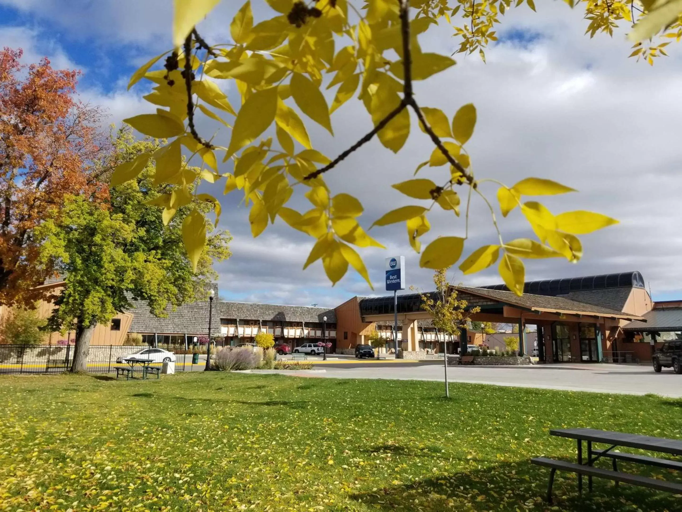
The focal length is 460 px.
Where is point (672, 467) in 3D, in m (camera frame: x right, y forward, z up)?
(3.30, 4.62, -2.10)

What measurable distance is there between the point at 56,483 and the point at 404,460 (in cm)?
440

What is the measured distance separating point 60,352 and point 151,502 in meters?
26.6

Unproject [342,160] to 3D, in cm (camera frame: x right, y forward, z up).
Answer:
(0, 73, 15)

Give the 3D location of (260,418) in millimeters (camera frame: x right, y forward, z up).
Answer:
(-1716, 9852, -3450)

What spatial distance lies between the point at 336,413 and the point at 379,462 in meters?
3.95

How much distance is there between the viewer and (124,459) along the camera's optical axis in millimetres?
6449

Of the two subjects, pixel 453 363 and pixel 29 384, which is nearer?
pixel 29 384

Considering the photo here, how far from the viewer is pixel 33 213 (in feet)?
55.6

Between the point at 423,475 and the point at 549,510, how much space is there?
1.57 meters

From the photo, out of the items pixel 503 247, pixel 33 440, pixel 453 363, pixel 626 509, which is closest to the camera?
pixel 503 247

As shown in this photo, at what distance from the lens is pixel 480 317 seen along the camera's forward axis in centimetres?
3153

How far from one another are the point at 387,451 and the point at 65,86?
55.7 ft

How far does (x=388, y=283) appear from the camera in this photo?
45719 mm

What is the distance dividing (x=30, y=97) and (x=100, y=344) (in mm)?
30241

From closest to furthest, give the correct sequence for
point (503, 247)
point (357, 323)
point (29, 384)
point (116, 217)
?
1. point (503, 247)
2. point (29, 384)
3. point (116, 217)
4. point (357, 323)

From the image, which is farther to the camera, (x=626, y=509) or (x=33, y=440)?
(x=33, y=440)

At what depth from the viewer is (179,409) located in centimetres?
1112

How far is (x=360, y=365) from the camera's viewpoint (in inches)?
1267

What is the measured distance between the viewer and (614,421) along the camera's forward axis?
367 inches

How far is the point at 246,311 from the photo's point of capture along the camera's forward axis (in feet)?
179

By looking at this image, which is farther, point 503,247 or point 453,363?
point 453,363

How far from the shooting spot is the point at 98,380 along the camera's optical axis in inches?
739
